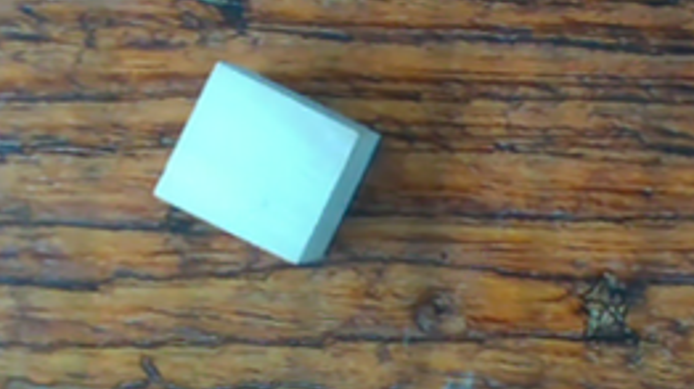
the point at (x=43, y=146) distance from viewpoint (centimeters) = 44.3
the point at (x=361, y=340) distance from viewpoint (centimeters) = 42.7
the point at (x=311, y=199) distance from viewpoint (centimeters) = 38.3
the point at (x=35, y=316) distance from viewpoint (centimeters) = 44.3
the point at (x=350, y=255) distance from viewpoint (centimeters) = 42.8
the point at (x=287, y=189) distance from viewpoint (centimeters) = 38.4
